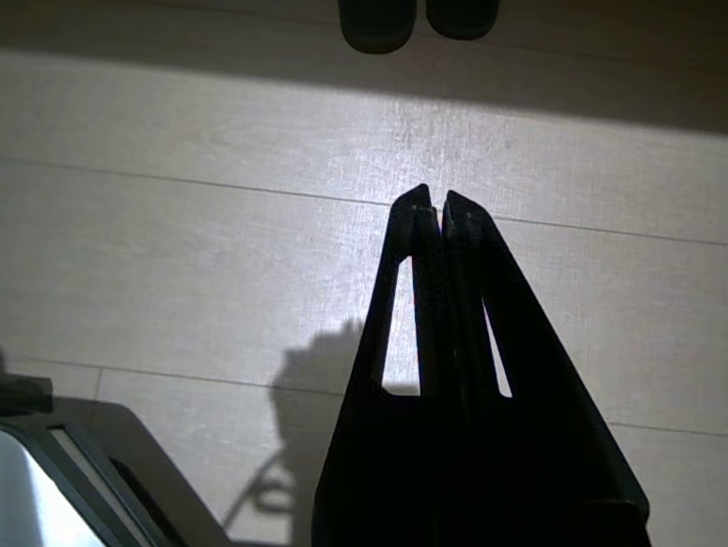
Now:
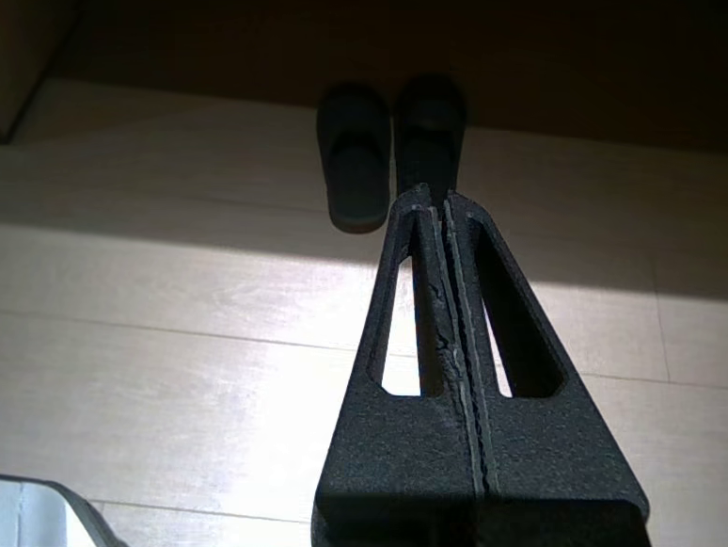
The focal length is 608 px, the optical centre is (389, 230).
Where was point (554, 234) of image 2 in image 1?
[622, 57]
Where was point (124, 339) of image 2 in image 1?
[102, 187]
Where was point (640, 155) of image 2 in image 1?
out of view
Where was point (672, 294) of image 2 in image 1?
out of view
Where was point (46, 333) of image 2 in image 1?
[11, 180]
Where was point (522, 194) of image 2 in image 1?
[587, 0]
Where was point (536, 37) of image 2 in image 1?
out of view
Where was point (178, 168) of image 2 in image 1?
out of view
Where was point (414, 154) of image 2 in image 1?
out of view
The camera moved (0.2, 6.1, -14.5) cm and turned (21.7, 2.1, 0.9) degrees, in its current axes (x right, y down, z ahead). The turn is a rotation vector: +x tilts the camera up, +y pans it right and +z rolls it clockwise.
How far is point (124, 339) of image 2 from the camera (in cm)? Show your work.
Match in image 1: (102, 187)
Lens distortion: small
Corrected for the turn = (102, 187) rotated by (-21.7, -2.1, -0.9) degrees = (60, 430)
Parallax in y = 430 - 339 = 91 px
Pixels from centre = 430 - 230 = 200 px
Depth = (focal length * move down - pixels from centre * move ahead) / parallax = (608 * 6.1 - 200 * (-14.5)) / 91 = (3708.8 - (-2900)) / 91 = 6608.8 / 91 = 72.6 cm
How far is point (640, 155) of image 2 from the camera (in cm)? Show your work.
Match in image 1: out of view, so can't triangulate
Depth by eye ≈ 94.0 cm
